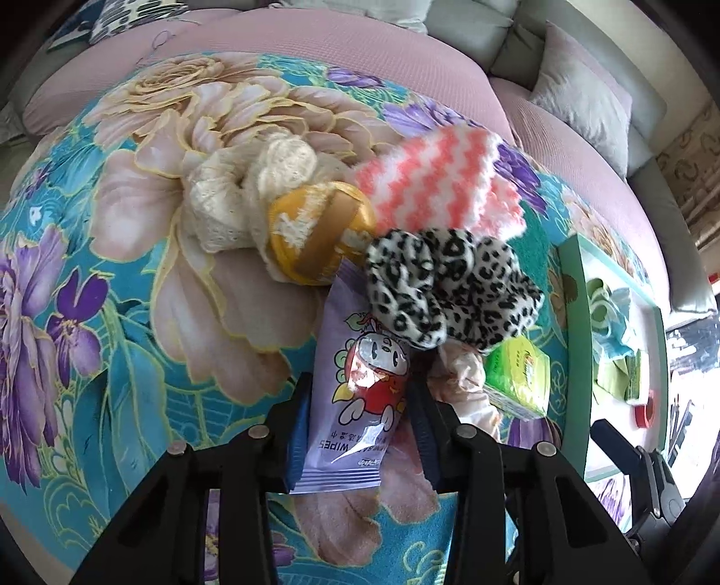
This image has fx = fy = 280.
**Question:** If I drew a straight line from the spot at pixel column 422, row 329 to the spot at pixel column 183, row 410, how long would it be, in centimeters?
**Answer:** Looks like 12.3 cm.

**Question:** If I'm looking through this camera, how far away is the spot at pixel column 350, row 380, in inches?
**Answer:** 4.2 in or so.

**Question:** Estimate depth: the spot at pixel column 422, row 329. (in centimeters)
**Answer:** 10.6 cm.

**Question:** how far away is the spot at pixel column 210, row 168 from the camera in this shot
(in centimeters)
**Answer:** Roughly 12.6 cm from the viewpoint.

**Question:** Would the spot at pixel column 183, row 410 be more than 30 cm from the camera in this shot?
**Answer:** no

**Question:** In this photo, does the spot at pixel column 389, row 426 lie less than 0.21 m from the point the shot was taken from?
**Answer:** yes

